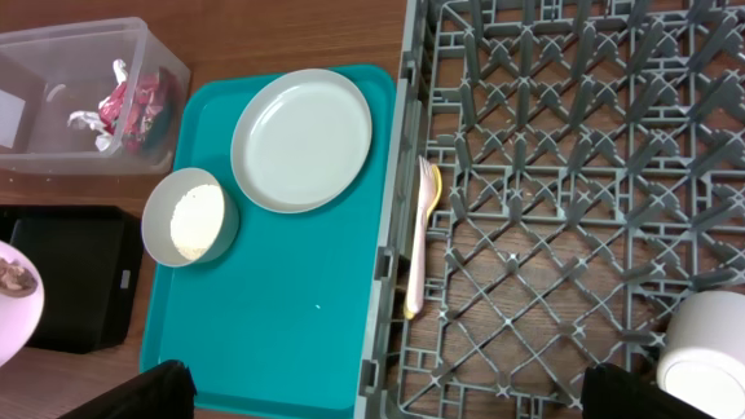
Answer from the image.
the white cup seen at (728, 353) L/R:
right
axial distance tip to the white cup seen at (728, 353):
13.6 cm
